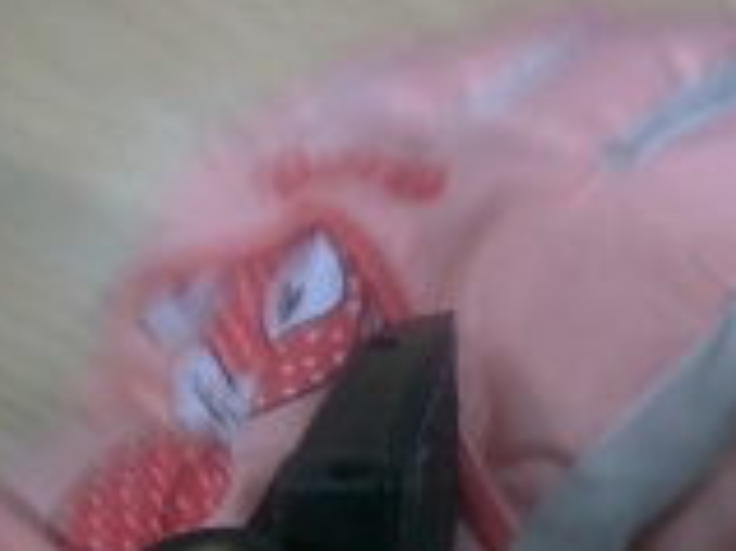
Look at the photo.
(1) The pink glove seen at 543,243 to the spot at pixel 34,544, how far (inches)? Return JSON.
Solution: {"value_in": 2.3}
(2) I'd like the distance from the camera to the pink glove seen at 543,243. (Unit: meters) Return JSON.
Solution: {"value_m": 0.108}
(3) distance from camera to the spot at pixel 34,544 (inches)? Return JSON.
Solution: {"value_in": 3.8}
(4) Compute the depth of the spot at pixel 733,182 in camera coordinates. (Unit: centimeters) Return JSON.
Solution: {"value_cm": 10.4}
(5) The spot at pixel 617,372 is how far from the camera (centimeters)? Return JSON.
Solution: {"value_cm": 9.5}
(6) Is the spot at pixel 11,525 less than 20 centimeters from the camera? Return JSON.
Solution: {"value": true}
